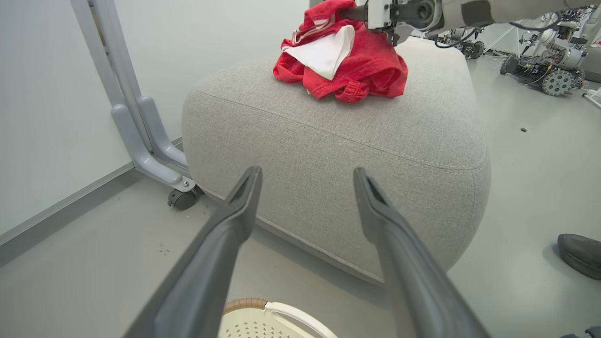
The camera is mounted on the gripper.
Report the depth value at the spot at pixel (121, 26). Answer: 490 mm
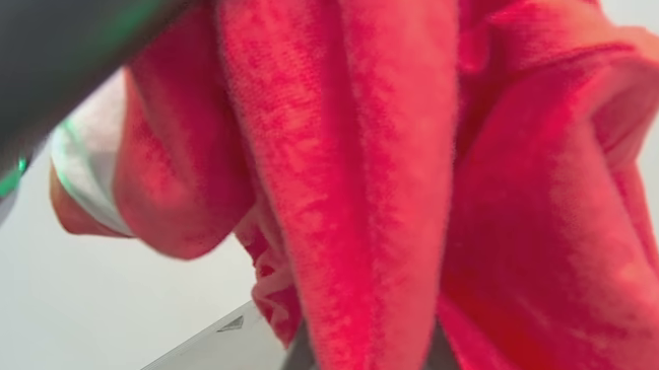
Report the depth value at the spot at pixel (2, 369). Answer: 621 mm
